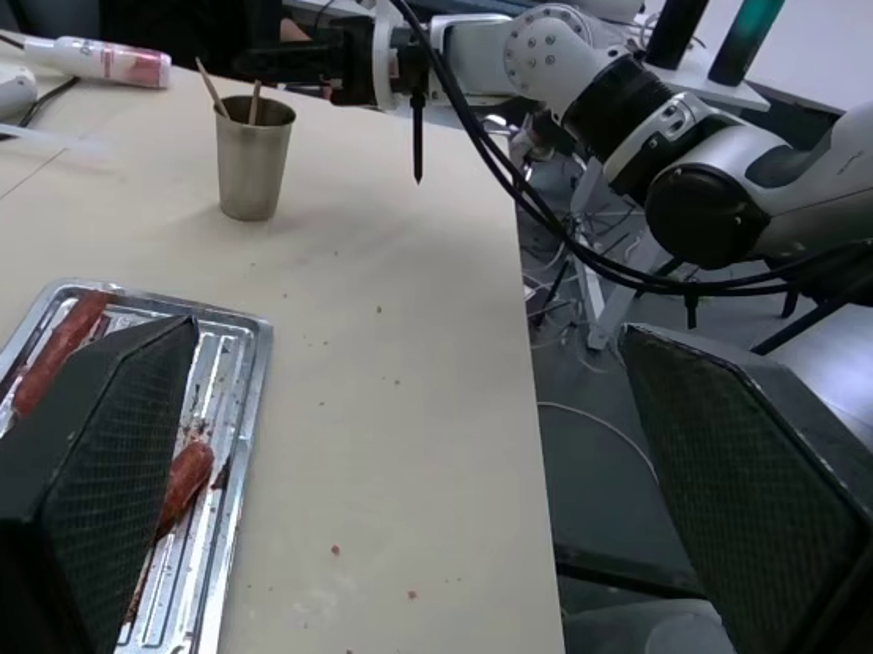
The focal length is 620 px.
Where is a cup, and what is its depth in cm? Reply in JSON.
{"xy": [251, 150], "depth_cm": 45.7}
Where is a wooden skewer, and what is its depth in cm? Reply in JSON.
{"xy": [222, 107], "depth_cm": 46.0}
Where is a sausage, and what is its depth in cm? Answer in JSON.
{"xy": [76, 325], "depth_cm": 34.6}
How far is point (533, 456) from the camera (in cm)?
34.0
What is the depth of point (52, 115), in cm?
58.0
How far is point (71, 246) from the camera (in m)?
0.420
